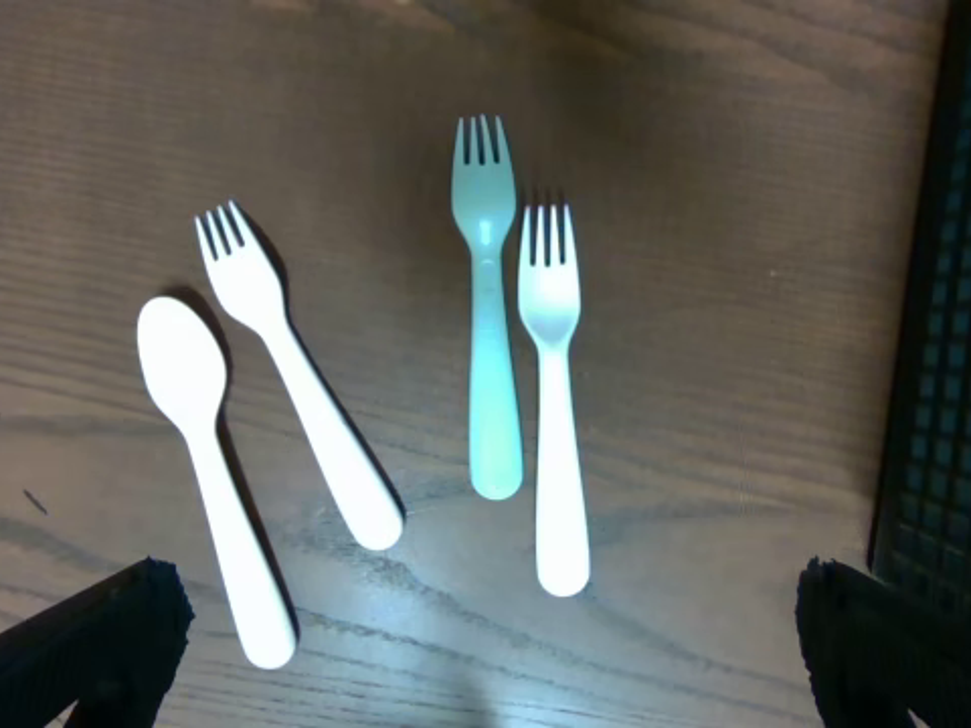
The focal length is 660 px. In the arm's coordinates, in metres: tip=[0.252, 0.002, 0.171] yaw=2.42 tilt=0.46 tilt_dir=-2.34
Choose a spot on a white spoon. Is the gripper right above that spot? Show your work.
White spoon: at (185, 371)
Spot straight below the gripper: (472, 447)
Gap right in the image ≈ -0.120 m
Gap up in the image ≈ 0.030 m
Image right, in the arm's axes = (cos(yaw), sin(yaw)) = (cos(2.42), sin(2.42)) = (-0.751, 0.661)
Image up, in the arm's axes = (-sin(yaw), cos(yaw)) = (-0.661, -0.751)
Move = gap right * image right + gap up * image up = -0.120 * (-0.751, 0.661) + 0.030 * (-0.661, -0.751) = (0.070, -0.102) m
Goal = tip + move = (0.252, 0.002) + (0.070, -0.102) = (0.322, -0.100) m
Length of the move = sqrt(0.070^2 + (-0.102)^2) = 0.124 m
Lined up (within 0.02 m)? 0.124 >= 0.02, so no
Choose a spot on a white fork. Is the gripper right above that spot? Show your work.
White fork: at (549, 255)
Spot straight below the gripper: (472, 447)
Gap right in the image ≈ 0.031 m
Gap up in the image ≈ 0.080 m
Image right, in the arm's axes = (cos(yaw), sin(yaw)) = (cos(2.42), sin(2.42)) = (-0.751, 0.661)
Image up, in the arm's axes = (-sin(yaw), cos(yaw)) = (-0.661, -0.751)
Move = gap right * image right + gap up * image up = 0.031 * (-0.751, 0.661) + 0.080 * (-0.661, -0.751) = (-0.076, -0.040) m
Goal = tip + move = (0.252, 0.002) + (-0.076, -0.040) = (0.176, -0.038) m
Length of the move = sqrt((-0.076)^2 + (-0.040)^2) = 0.086 m
Lined up (within 0.02 m)? 0.086 >= 0.02, so no
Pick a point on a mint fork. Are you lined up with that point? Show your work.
Mint fork: at (482, 160)
Spot straight below the gripper: (472, 447)
Gap right in the image ≈ 0.002 m
Gap up in the image ≈ 0.119 m
Image right, in the arm's axes = (cos(yaw), sin(yaw)) = (cos(2.42), sin(2.42)) = (-0.751, 0.661)
Image up, in the arm's axes = (-sin(yaw), cos(yaw)) = (-0.661, -0.751)
Move = gap right * image right + gap up * image up = 0.002 * (-0.751, 0.661) + 0.119 * (-0.661, -0.751) = (-0.080, -0.088) m
Goal = tip + move = (0.252, 0.002) + (-0.080, -0.088) = (0.172, -0.086) m
Length of the move = sqrt((-0.080)^2 + (-0.088)^2) = 0.119 m
Lined up (within 0.02 m)? 0.119 >= 0.02, so no
